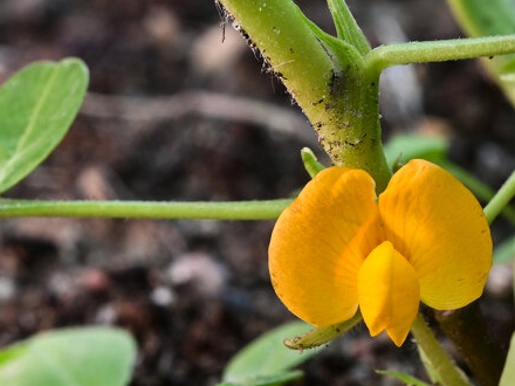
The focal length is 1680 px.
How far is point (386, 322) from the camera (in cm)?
11.6
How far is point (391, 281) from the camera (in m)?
0.115
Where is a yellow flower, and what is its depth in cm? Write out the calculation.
Position in the image: (379, 249)
Edge pixels: (269, 261), (486, 235)
Apparent span = √((486 − 269)² + (261 − 235)²) = 219 px
Real span ≈ 1.5 cm
Depth = focal length × real span / apparent span = 1680 × 1.5 / 219 = 11.5 cm
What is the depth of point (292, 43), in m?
0.120
